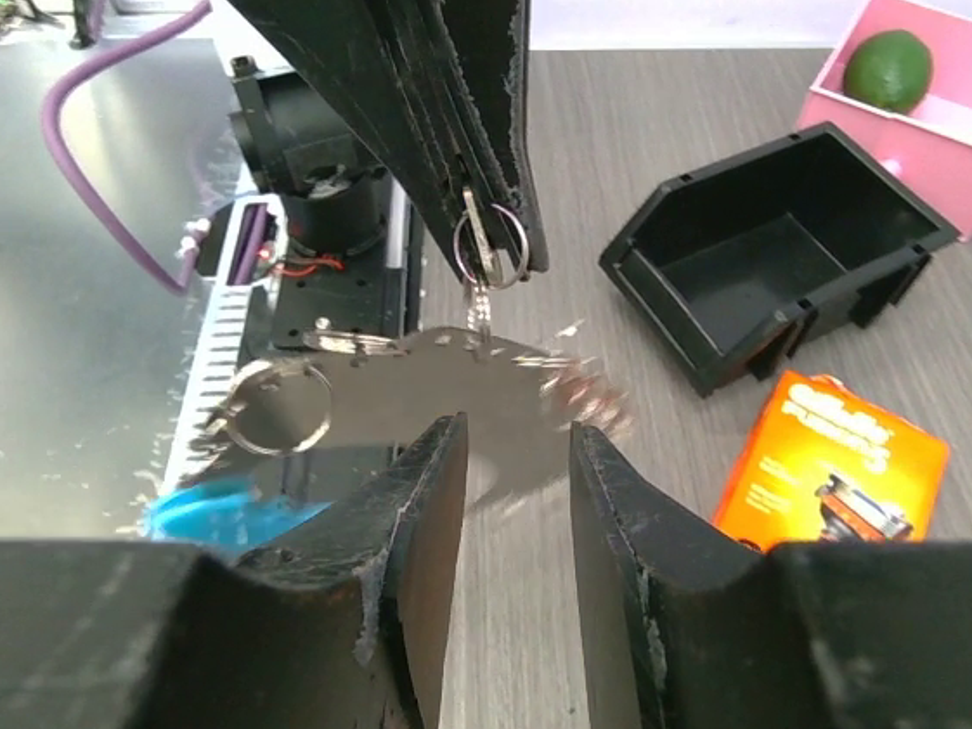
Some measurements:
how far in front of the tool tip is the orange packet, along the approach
112 mm
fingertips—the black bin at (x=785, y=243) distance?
408 mm
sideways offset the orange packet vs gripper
171 mm right
